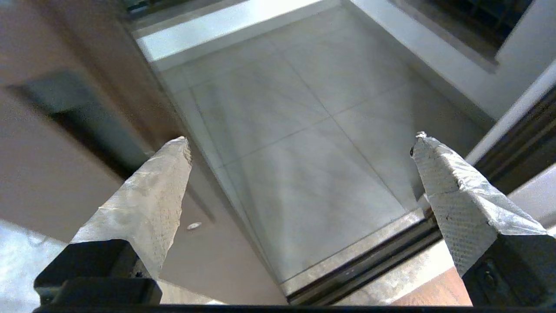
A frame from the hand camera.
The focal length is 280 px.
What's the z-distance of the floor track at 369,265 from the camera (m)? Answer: 1.123 m.
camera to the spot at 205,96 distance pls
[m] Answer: 1.634 m.
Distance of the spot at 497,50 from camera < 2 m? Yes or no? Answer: Yes.
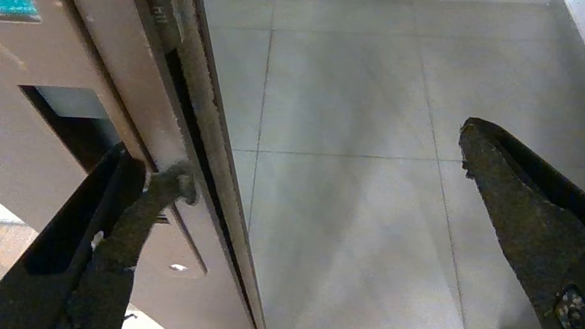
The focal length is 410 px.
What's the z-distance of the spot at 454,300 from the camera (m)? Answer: 1.190 m.
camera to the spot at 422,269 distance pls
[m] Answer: 1.233 m.
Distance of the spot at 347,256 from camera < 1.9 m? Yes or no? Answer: Yes.
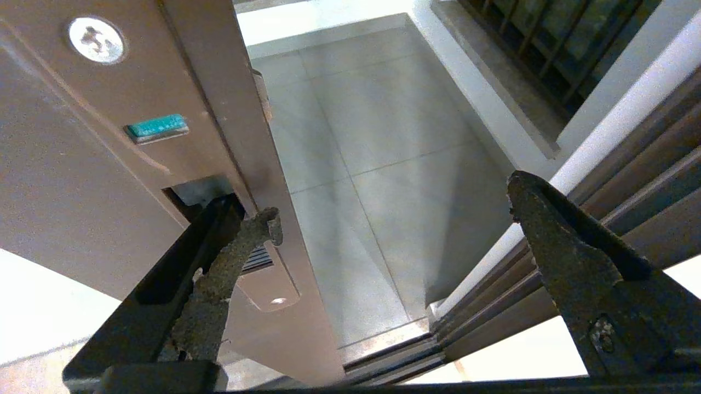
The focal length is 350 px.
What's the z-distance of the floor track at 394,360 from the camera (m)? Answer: 1.103 m.
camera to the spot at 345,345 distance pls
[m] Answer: 1.133 m.
